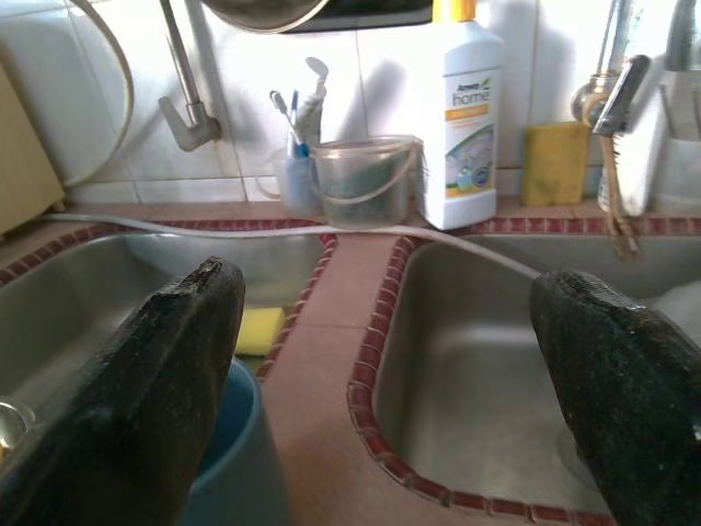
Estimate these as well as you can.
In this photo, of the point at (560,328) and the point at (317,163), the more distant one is the point at (317,163).
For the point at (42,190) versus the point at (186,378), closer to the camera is the point at (186,378).
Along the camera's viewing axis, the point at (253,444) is 0.166m out.
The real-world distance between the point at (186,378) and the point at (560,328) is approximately 0.070m.
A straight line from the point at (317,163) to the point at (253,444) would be 0.373m long.
